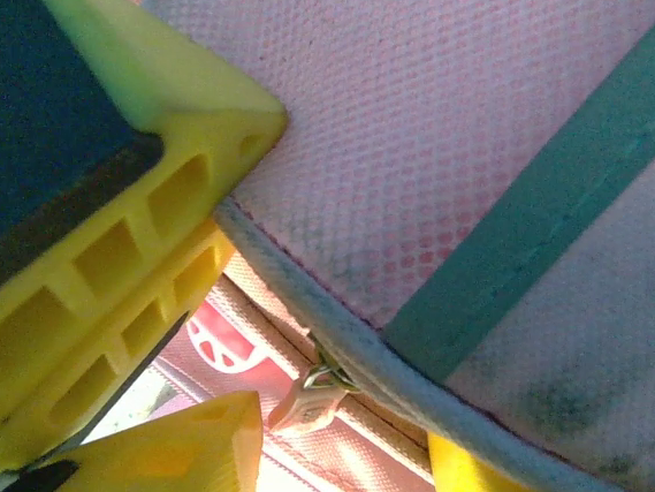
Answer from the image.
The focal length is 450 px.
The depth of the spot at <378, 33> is 7.5 centimetres.
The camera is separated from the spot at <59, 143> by 4.3 centimetres.
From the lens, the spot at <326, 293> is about 6.6 centimetres away.
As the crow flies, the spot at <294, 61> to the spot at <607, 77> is 4.9 centimetres.
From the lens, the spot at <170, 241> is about 6.4 centimetres away.
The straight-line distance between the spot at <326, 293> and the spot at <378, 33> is 4.4 centimetres.
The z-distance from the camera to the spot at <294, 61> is 8.0 centimetres.
